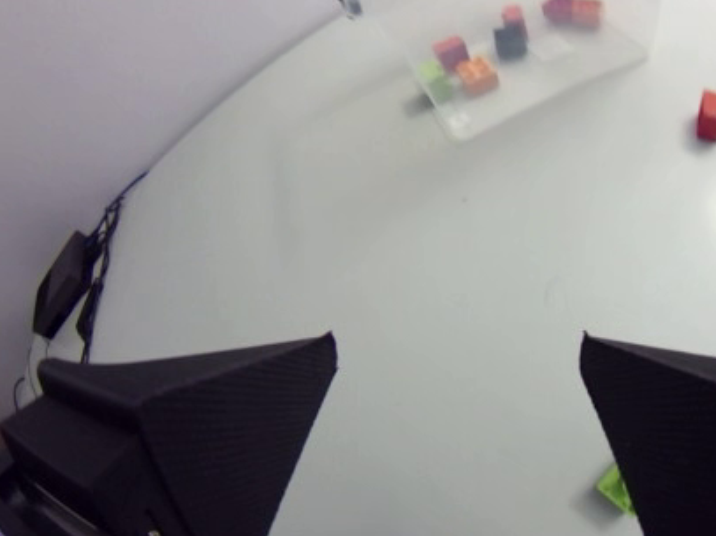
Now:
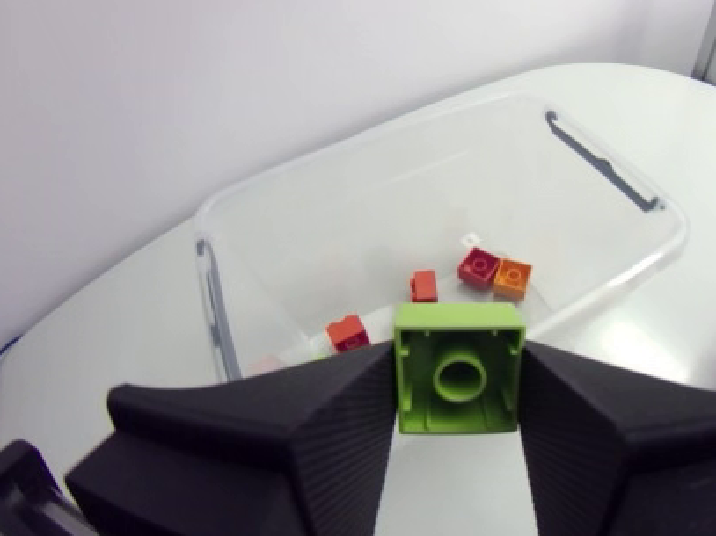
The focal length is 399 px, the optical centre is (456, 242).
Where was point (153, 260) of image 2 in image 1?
[284, 67]
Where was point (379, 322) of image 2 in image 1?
[481, 52]
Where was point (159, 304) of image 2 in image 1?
[289, 89]
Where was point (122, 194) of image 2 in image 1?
[253, 21]
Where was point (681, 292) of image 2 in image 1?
out of view
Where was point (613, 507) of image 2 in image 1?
on the gripper
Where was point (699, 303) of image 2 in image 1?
out of view
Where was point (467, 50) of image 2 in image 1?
out of view
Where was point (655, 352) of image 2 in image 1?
out of view
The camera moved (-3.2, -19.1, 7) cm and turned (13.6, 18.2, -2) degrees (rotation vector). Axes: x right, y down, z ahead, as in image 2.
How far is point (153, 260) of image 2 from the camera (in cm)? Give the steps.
Match in image 1: (284, 67)
Lens distortion: too large to triangulate
Depth by eye ≈ 41.8 cm
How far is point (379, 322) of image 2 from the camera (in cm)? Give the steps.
Match in image 1: (481, 52)
Lens distortion: too large to triangulate
Depth by eye ≈ 37.2 cm
